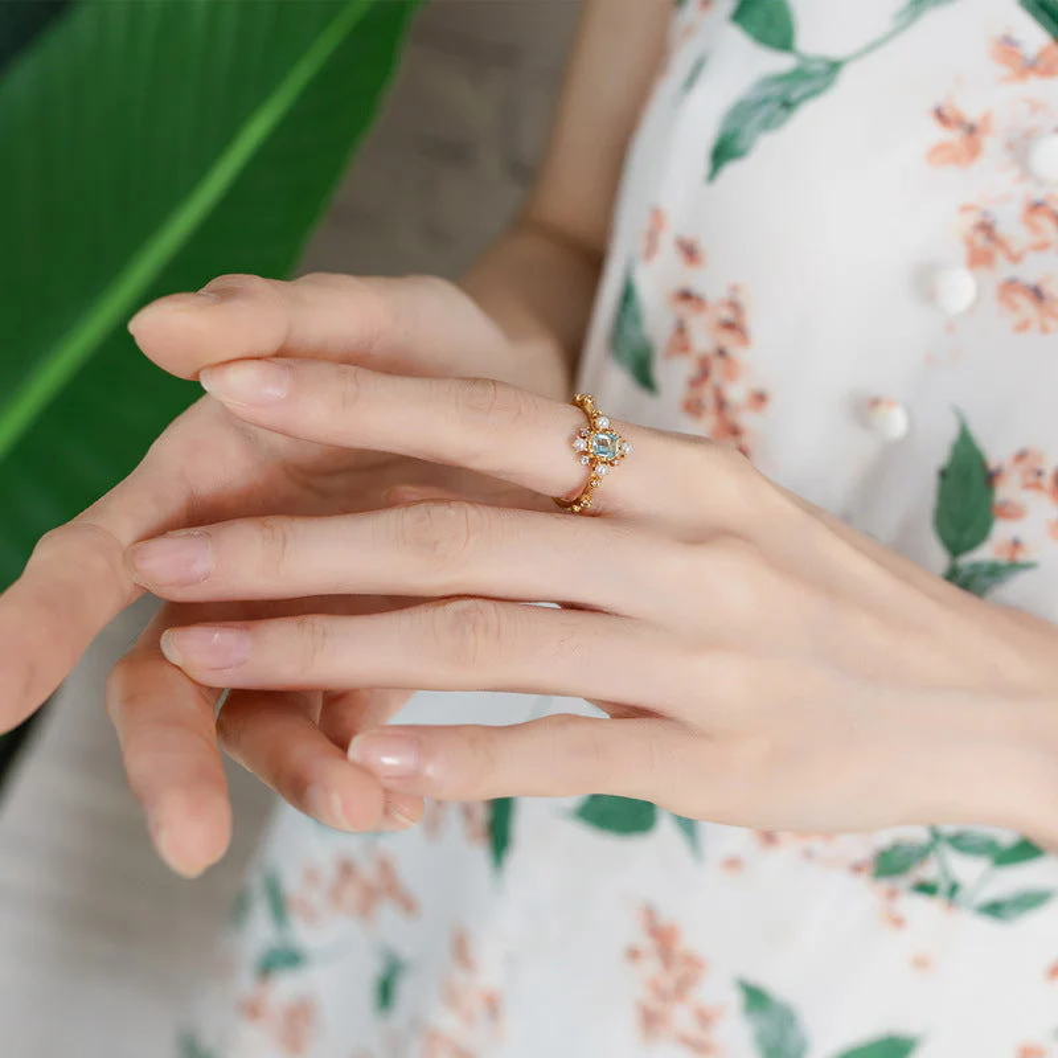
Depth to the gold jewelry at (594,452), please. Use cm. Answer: 22.6 cm
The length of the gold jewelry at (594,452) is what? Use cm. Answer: 1.8 cm
